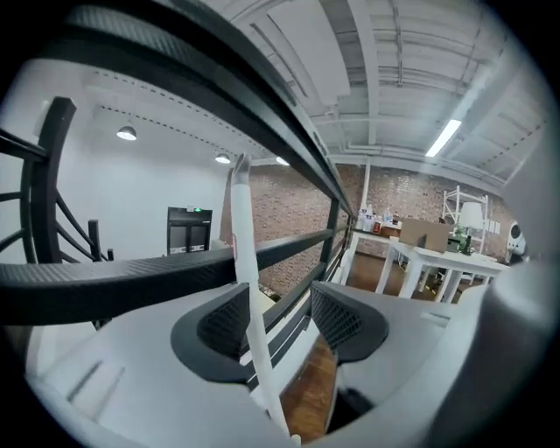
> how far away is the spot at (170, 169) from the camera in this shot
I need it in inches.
About 146.3 in
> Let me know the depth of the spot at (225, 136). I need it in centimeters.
About 348.7 cm
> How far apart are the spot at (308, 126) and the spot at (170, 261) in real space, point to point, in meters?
About 0.248 m
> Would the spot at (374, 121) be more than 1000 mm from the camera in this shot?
Yes
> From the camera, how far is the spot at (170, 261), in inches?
About 3.7 in
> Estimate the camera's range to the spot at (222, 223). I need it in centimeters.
About 608.1 cm
